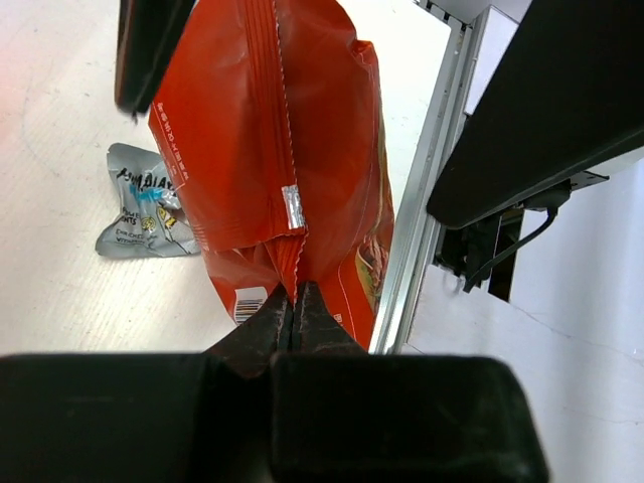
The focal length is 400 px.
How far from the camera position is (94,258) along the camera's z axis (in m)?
0.32

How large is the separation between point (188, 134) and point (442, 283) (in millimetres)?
351

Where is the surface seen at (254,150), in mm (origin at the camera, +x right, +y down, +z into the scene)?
(-19, -29, 121)

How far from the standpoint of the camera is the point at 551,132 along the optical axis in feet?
0.32

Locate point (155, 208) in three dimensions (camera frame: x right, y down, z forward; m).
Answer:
(-0.131, -0.030, 0.324)

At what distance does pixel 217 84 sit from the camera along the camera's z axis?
12.4 centimetres

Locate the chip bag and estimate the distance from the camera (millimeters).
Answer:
(263, 151), 121 millimeters

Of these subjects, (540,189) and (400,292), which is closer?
(540,189)

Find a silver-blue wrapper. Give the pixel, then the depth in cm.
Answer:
[142,201], 32.6 cm

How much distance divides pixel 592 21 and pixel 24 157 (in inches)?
14.59

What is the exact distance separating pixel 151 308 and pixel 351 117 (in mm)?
253

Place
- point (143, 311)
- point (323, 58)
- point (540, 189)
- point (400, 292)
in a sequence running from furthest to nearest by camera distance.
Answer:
point (400, 292) → point (143, 311) → point (323, 58) → point (540, 189)

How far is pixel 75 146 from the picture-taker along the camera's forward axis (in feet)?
1.08

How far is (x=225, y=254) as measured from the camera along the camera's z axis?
0.15 metres

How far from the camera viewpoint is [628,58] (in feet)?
0.28

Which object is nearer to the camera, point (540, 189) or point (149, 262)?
point (540, 189)

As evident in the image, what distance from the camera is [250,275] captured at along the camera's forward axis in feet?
0.48

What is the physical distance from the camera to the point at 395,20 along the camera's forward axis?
48.8cm
